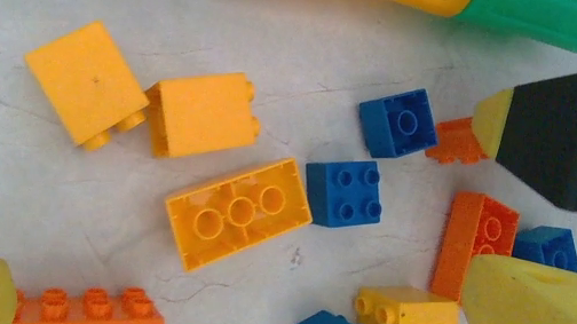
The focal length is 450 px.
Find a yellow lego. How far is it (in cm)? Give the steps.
Position in the image: (81, 70)
Opposite edges: (62, 38), (114, 126)
Size in the image = sqrt((114 - 62)^2 + (126 - 38)^2) = 102 px
Actual size: about 3.8 cm
Depth = focal length * actual size / size in the image = 450 * 3.8 / 102 = 16.8 cm
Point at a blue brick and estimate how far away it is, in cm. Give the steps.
Position in the image: (344, 195)
Opposite edges: (342, 163), (344, 225)
Size in the image = sqrt((344 - 342)^2 + (225 - 163)^2) = 62 px
Actual size: about 3.0 cm
Depth = focal length * actual size / size in the image = 450 * 3.0 / 62 = 21.8 cm
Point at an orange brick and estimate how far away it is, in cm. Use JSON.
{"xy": [481, 227], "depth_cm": 25.4}
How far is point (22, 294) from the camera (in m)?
0.175
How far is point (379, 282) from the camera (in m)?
0.247
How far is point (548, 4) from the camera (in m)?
0.262
